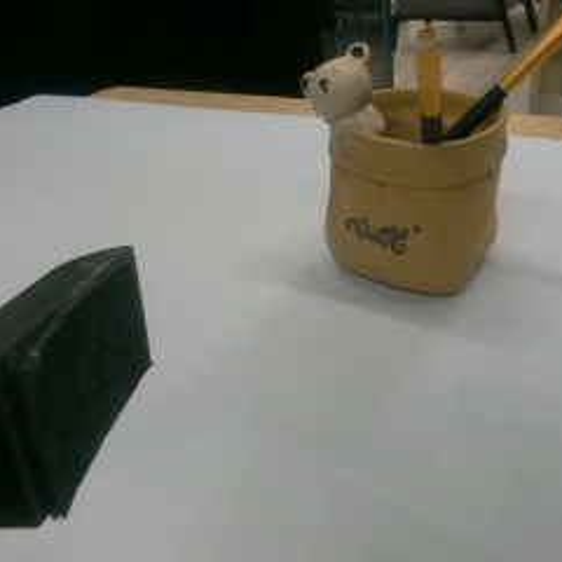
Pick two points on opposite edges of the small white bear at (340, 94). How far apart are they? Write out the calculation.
Actual size ≈ 2.9 cm
Opposite edges: (334, 59), (347, 130)
Apparent size = √((347 - 334)² + (130 - 59)²) = 72 px
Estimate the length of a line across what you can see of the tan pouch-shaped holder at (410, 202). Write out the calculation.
Actual size ≈ 7.5 cm
Opposite edges: (330, 179), (495, 202)
Apparent size = √((495 - 330)² + (202 - 179)²) = 167 px
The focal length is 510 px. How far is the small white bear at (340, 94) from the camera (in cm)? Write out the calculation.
Depth = focal length · actual size / apparent size = 510 · 2.9 / 72 = 20.5 cm
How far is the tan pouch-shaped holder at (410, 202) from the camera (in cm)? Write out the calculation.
Depth = focal length · actual size / apparent size = 510 · 7.5 / 167 = 22.9 cm
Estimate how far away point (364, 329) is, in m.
0.228
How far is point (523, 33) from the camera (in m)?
3.323
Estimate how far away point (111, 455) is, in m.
0.188
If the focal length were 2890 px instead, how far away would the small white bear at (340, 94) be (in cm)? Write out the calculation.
Depth = focal length · actual size / apparent size = 2890 · 2.9 / 72 = 116.4 cm
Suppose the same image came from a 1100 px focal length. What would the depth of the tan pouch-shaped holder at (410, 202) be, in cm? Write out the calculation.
Depth = focal length · actual size / apparent size = 1100 · 7.5 / 167 = 49.4 cm
